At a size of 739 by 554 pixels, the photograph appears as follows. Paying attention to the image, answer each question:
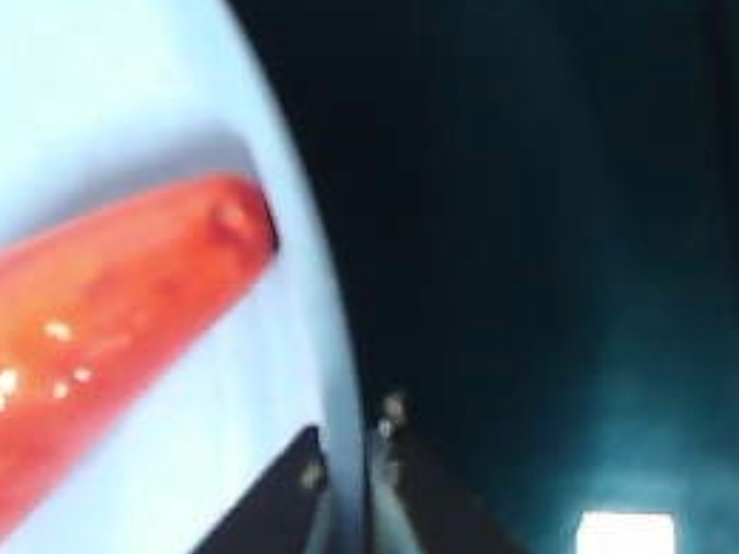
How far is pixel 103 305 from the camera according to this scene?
0.489 feet

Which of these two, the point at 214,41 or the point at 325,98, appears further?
the point at 325,98

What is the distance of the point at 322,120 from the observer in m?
0.174

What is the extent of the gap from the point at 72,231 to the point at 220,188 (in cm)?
2.0

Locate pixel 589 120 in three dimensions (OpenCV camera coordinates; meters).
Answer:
(0.028, -0.020, 0.162)

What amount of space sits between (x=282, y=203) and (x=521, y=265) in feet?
0.143

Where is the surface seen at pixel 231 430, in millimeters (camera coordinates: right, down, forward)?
(-17, 19, 160)

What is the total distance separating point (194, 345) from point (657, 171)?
62 mm

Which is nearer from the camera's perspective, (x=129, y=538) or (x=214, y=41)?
(x=214, y=41)

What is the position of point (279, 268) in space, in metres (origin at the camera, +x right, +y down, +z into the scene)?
(-0.010, -0.001, 0.149)

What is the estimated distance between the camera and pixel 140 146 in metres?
0.160

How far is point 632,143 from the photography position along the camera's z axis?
161 millimetres

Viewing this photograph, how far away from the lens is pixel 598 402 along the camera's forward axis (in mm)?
167

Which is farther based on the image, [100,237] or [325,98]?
[325,98]

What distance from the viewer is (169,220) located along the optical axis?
0.147 metres

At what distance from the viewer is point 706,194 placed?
0.519 feet

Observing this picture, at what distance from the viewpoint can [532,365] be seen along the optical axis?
0.170 metres

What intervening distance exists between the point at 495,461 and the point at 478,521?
66 mm

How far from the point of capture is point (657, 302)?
0.163m

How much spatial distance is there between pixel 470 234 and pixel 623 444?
3.4cm

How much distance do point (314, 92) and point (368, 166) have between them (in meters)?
0.013
